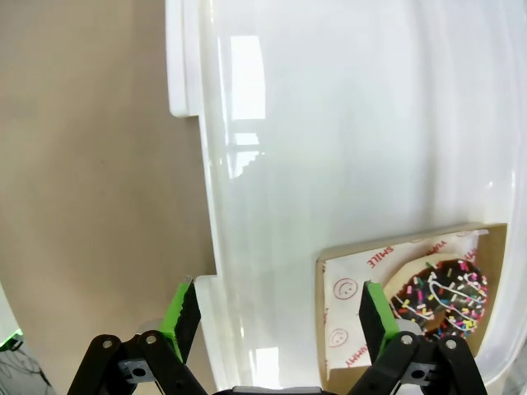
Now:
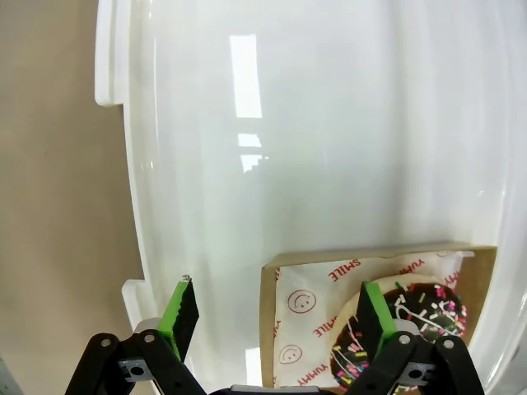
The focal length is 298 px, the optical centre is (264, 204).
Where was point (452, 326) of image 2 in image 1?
[476, 294]
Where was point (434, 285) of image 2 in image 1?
[457, 260]
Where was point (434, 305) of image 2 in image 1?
[460, 278]
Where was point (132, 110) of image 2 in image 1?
[206, 121]
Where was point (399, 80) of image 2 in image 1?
[425, 93]
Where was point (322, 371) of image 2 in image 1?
[366, 350]
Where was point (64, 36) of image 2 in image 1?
[118, 48]
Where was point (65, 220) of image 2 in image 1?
[125, 222]
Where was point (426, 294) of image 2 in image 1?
[453, 268]
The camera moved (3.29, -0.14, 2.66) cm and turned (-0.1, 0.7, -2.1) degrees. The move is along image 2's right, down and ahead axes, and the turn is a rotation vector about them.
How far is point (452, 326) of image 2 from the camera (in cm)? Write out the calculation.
Same point in image 1: (476, 294)
Lens distortion: too large to triangulate
Depth by eye ≈ 13.6 cm
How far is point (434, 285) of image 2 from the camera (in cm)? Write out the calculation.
Same point in image 1: (457, 260)
Lens distortion: too large to triangulate
Depth by eye ≈ 14.4 cm
